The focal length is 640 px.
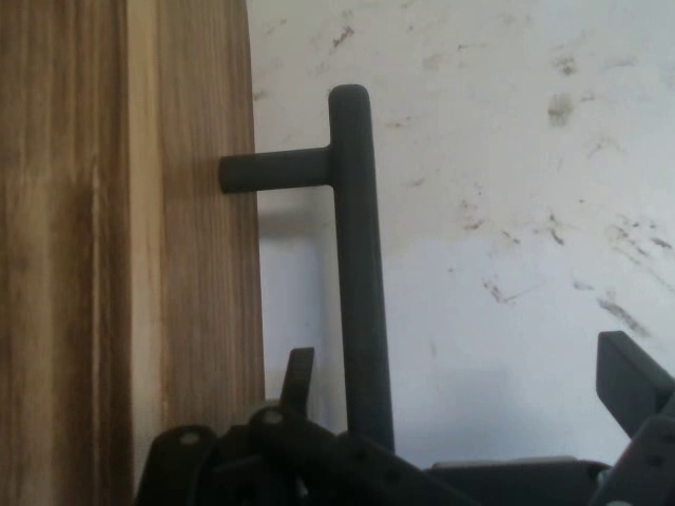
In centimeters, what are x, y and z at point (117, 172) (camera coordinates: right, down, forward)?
(-5.7, -2.1, 16.4)

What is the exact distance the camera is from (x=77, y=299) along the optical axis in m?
0.156

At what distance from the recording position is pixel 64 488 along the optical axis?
0.150m

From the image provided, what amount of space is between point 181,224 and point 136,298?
0.104ft

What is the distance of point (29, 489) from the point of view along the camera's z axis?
0.494 ft

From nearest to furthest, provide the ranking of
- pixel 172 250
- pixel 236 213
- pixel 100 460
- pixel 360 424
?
pixel 100 460
pixel 172 250
pixel 360 424
pixel 236 213

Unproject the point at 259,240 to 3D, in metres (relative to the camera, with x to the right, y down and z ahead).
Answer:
(-0.035, -0.005, 0.287)

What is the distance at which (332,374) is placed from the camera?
27.6 cm

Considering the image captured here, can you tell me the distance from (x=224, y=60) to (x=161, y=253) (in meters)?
0.103

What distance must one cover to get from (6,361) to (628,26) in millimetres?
271

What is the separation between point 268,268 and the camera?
28.5 centimetres

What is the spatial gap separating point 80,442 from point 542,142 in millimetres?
216

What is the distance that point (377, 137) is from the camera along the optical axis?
11.35 inches

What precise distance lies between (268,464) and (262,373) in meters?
0.154

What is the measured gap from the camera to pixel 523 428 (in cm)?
26.3

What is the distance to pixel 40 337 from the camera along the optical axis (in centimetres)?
15.5

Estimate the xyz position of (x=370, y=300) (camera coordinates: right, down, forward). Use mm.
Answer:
(11, 17, 216)

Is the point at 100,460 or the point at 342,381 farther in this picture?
the point at 342,381

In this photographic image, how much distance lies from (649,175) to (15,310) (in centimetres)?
24.2

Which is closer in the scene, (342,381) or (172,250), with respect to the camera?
(172,250)

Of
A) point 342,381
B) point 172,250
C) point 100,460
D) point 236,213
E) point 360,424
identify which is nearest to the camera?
point 100,460

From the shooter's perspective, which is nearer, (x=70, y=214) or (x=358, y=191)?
(x=70, y=214)

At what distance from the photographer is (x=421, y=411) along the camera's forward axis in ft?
0.883
